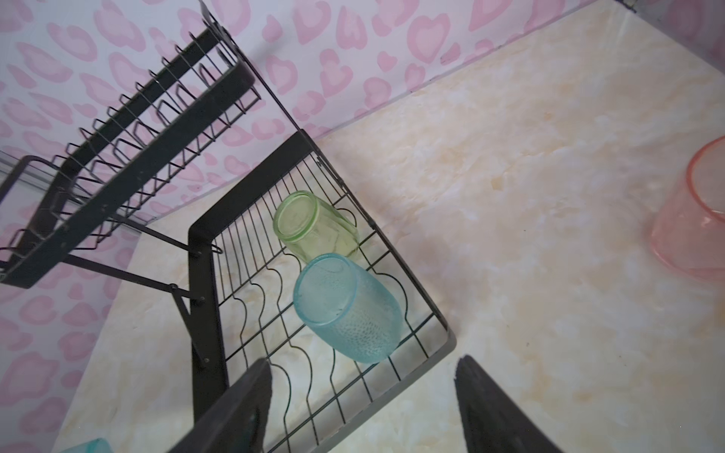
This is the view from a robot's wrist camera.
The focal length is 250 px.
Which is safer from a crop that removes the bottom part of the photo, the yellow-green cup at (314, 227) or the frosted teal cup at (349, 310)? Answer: the yellow-green cup
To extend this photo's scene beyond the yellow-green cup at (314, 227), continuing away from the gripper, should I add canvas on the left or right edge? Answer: left
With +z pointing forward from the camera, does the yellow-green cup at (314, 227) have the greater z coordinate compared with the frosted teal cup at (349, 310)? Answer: yes
